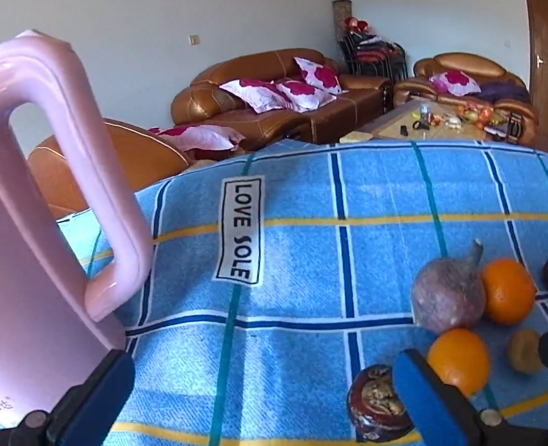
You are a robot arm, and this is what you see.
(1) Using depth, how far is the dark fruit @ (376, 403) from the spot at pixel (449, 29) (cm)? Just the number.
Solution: 428.1
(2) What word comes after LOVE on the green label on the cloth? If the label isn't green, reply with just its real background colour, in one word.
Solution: White
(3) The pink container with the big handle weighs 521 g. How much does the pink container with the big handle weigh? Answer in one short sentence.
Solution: It weighs 521 g.
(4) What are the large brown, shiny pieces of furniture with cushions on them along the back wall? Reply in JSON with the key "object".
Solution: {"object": "sofas"}
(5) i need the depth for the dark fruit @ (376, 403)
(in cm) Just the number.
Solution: 12.1
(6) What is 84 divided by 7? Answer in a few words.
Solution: It is 12.
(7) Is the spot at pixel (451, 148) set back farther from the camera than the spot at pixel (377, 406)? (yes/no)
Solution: Yes
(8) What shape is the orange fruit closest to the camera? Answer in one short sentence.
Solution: It is round, like a ball.
